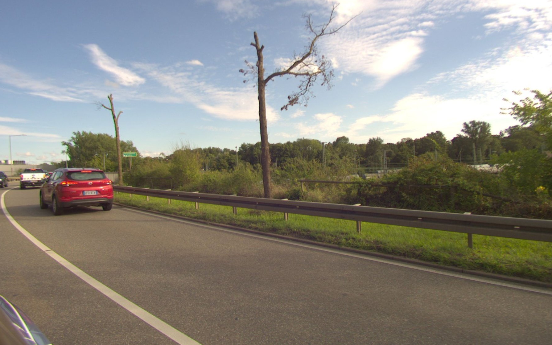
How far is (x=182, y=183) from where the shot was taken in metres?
18.4

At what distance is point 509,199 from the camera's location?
8.14 meters

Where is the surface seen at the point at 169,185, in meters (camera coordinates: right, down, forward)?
(-6.78, 0.81, 19.24)

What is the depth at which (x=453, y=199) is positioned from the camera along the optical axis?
8809 mm

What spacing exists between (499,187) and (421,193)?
2189mm

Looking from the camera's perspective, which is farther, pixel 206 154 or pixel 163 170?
pixel 163 170

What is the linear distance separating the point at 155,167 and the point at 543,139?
20.6 m

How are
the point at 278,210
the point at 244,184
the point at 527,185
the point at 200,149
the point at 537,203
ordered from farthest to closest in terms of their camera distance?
the point at 200,149 → the point at 244,184 → the point at 527,185 → the point at 537,203 → the point at 278,210

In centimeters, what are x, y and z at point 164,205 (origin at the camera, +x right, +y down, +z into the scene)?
(-425, 123, 1162)

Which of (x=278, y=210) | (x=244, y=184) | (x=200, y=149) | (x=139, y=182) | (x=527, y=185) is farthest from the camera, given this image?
(x=139, y=182)

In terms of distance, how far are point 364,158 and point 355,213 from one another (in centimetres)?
792

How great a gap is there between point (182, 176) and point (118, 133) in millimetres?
4184

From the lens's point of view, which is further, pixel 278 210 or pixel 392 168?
pixel 392 168

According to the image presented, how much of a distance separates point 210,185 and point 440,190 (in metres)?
10.9

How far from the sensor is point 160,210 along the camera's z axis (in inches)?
430

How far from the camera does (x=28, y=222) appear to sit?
915 cm

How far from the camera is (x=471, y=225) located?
196 inches

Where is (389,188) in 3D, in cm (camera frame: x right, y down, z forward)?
(395, 53, 1092)

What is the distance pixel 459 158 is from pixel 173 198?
9.71m

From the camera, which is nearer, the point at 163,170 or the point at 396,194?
the point at 396,194

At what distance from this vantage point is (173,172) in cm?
1866

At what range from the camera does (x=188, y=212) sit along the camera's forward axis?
32.9ft

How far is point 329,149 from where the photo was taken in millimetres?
13377
